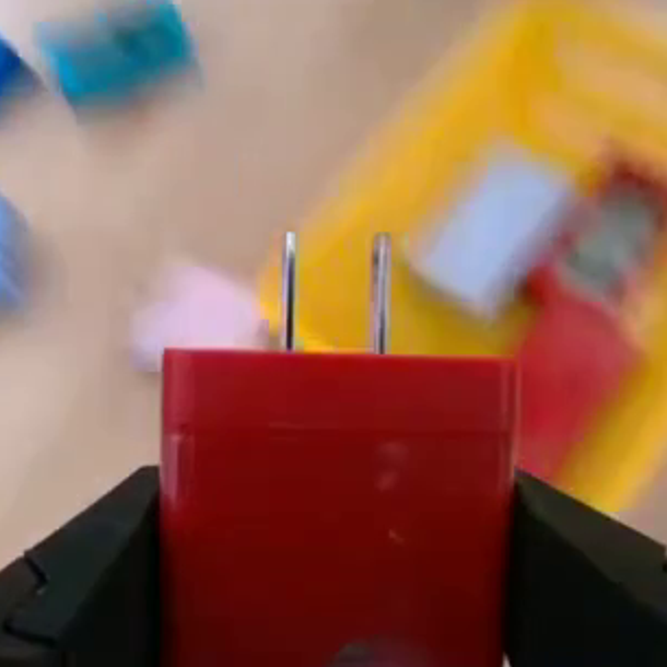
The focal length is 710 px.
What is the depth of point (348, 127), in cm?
30.0
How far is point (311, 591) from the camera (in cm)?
8.4
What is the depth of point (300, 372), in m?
0.083
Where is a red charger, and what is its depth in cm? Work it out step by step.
Location: (340, 449)
Edge pixels: (163, 560), (504, 570)
Span in pixels = √((504 − 163)² + (570 − 560)²) = 341 px
True span ≈ 4.1 cm
Depth = focal length × true span ÷ span in pixels = 710 × 4.1 ÷ 341 = 8.5 cm
